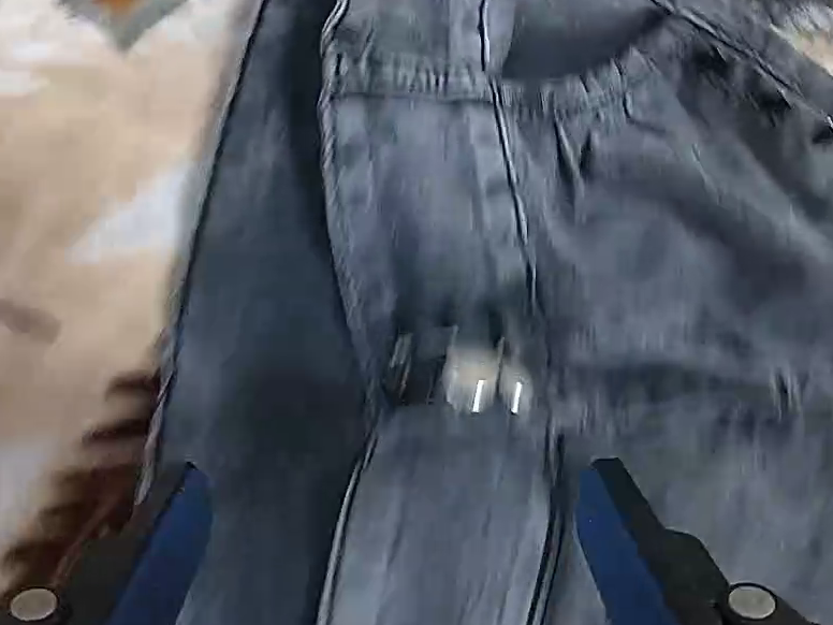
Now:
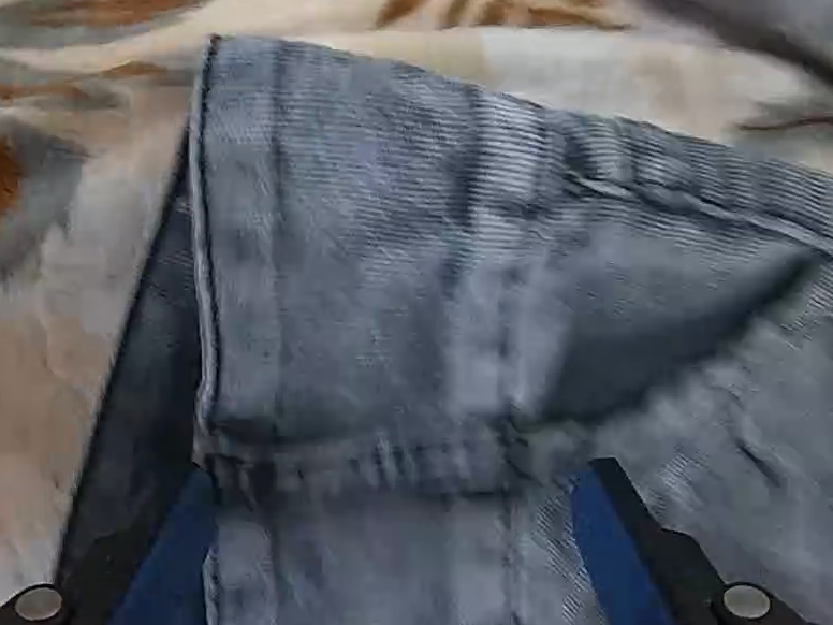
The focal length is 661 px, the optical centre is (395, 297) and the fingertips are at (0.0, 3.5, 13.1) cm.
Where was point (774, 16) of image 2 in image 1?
out of view
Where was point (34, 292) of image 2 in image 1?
[186, 23]
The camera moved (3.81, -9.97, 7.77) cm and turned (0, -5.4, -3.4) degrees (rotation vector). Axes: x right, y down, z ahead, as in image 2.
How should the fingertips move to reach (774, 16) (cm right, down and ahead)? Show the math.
Same point in image 1: out of view, so can't triangulate
Depth ≈ 19.0 cm
Right of the camera ≈ 13.4 cm
Down from the camera ≈ -9.9 cm
Offset = (right, down, depth) - fingertips = (13.4, -9.9, 19.0) - (0.0, 3.5, 13.1) = (13.4, -13.4, 5.9) cm
Would the fingertips close on that exact spot? no
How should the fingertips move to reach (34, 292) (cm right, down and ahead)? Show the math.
Same point in image 1: (186, 23)
Lens distortion: too large to triangulate
Depth ≈ 14.0 cm
Right of the camera ≈ -8.6 cm
Down from the camera ≈ -0.1 cm
Offset = (right, down, depth) - fingertips = (-8.6, -0.1, 14.0) - (0.0, 3.5, 13.1) = (-8.6, -3.6, 0.9) cm
Would the fingertips close on that exact spot? no
